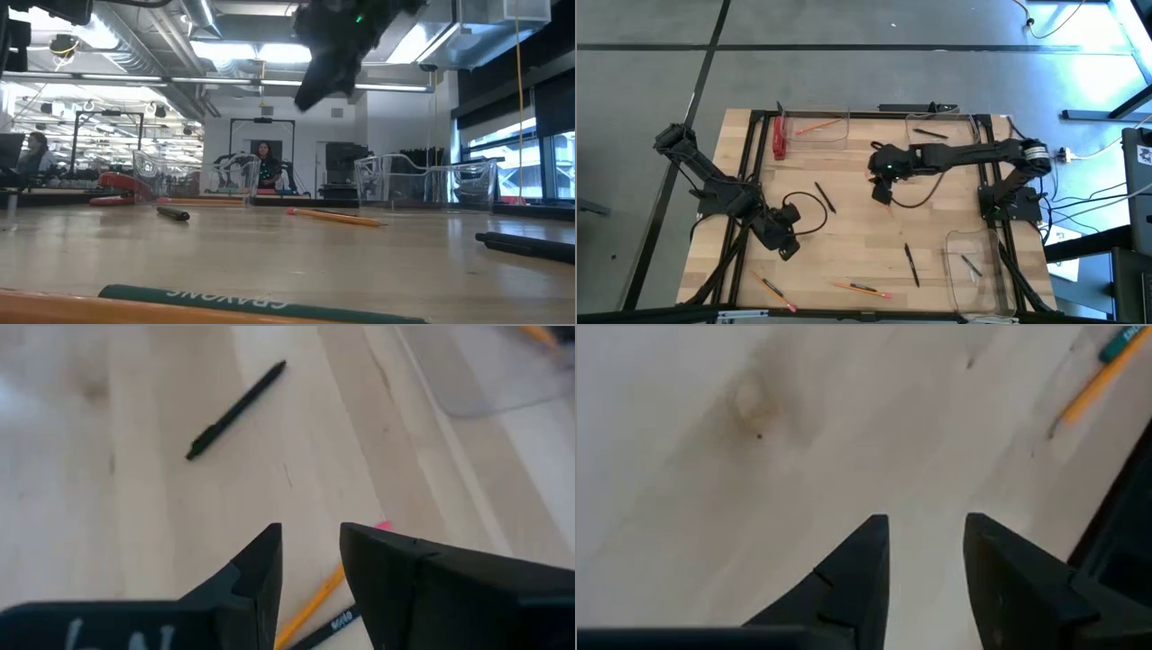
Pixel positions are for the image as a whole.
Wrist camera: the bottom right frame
Input: How far past the fingertips, in the pointing direction, is the pencil at (1151,332)? Roughly is fine.
Output: around 22 cm
Input: Find the gripper displacement, left-right and up-down in the camera view, that aligns it with the pencil at (1151,332). Roughly is fine.
Output: right by 17 cm, then up by 3 cm
